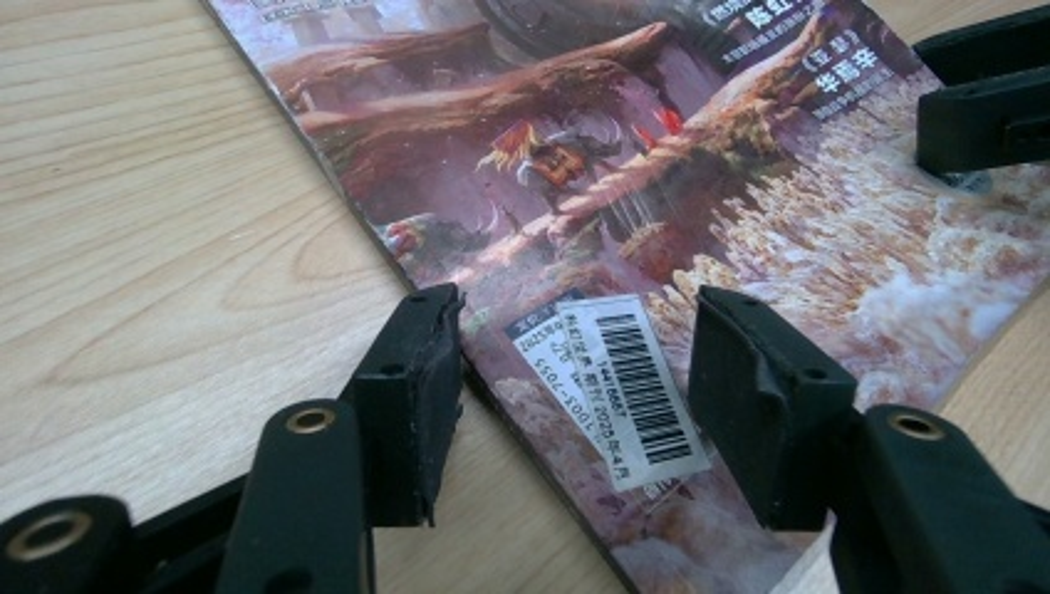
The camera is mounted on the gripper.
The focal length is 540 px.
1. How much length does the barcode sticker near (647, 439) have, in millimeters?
Probably 34 mm.
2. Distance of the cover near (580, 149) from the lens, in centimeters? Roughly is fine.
The cover near (580, 149) sits about 13 cm away.
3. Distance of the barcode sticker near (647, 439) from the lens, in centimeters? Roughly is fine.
Roughly 9 cm.
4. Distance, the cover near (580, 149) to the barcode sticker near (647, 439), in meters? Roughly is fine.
That's roughly 0.07 m.
